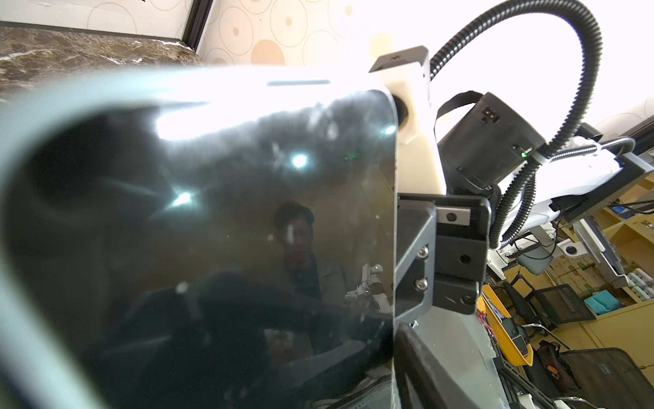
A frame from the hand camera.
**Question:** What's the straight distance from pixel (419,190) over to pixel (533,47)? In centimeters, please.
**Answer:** Approximately 62.7 centimeters.

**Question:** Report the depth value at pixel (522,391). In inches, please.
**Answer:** 26.2 inches from the camera.

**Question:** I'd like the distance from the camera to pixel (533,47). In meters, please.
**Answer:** Depth: 0.512 meters.

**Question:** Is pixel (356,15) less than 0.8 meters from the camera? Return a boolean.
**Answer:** true

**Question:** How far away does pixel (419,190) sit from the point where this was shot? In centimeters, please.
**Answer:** 15.5 centimeters from the camera.

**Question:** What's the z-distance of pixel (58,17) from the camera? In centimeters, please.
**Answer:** Approximately 40.0 centimeters.

